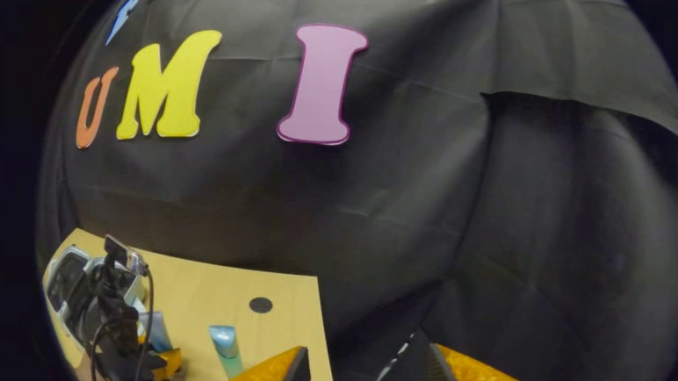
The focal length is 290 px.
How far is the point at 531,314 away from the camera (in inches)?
19.32

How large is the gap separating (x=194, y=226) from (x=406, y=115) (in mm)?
623

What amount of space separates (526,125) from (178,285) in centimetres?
98.6

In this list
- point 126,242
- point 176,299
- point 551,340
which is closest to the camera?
point 551,340

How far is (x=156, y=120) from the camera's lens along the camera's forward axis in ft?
2.047

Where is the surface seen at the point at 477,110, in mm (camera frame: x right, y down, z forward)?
(373, -274, 720)

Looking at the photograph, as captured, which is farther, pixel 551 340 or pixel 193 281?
pixel 193 281

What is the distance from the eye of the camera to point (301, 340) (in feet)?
1.628

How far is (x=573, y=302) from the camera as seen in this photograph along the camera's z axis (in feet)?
1.321

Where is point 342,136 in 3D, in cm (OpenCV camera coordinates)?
(0.6, -14.1, 65.0)

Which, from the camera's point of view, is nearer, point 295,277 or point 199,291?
point 199,291

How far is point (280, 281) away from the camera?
0.699 m

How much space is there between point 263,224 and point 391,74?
0.520 m

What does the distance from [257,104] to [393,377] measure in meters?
1.075

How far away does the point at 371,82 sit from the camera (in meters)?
0.636

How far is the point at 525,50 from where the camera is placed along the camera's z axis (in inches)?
22.84

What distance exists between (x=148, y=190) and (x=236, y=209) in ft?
0.879

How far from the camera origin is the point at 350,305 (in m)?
0.789

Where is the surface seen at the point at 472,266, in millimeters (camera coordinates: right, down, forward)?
(365, 221, 698)

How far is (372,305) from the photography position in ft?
2.603

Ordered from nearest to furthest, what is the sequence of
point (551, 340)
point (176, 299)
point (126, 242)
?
point (551, 340) → point (176, 299) → point (126, 242)

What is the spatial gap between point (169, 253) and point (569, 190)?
1.023 metres

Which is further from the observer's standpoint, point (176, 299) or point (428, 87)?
point (428, 87)
